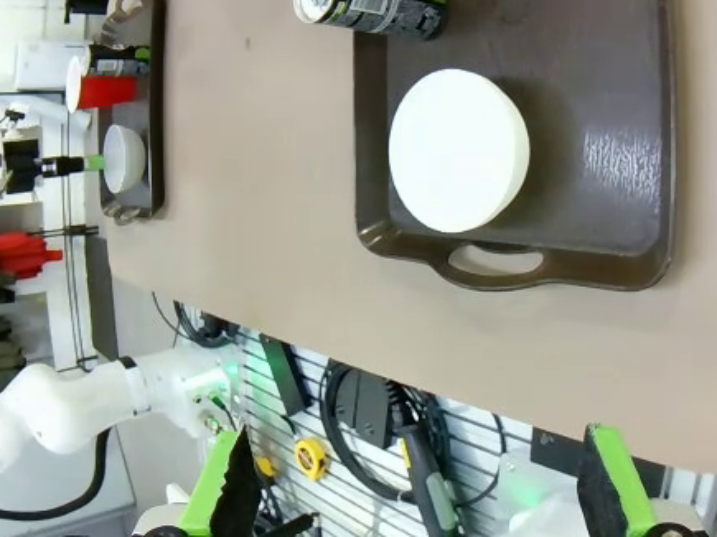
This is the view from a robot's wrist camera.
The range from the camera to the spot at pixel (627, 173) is 36.2 cm.
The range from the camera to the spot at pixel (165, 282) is 95.6 cm.
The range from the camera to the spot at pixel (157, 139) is 88.9 cm.
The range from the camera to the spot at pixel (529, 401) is 44.6 cm.
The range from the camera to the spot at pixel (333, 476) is 91.6 cm.
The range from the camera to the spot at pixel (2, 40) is 353.5 cm.
